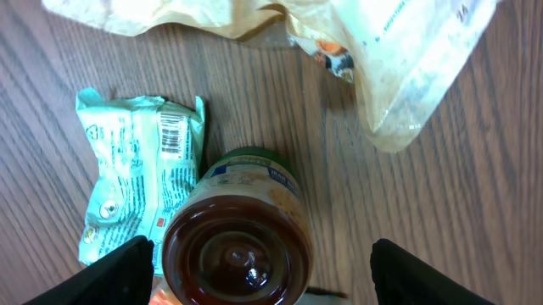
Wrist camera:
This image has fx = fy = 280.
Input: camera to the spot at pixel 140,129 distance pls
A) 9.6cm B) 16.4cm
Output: B
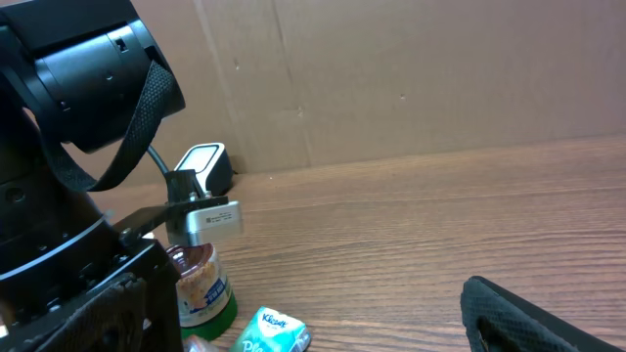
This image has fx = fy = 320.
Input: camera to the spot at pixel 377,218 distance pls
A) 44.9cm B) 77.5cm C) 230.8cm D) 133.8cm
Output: A
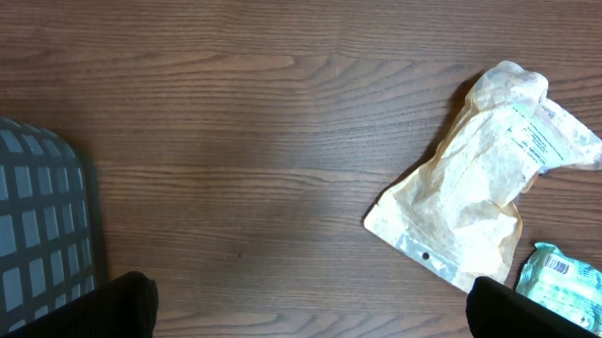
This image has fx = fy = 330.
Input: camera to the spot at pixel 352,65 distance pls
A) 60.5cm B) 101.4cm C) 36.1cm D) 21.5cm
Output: C
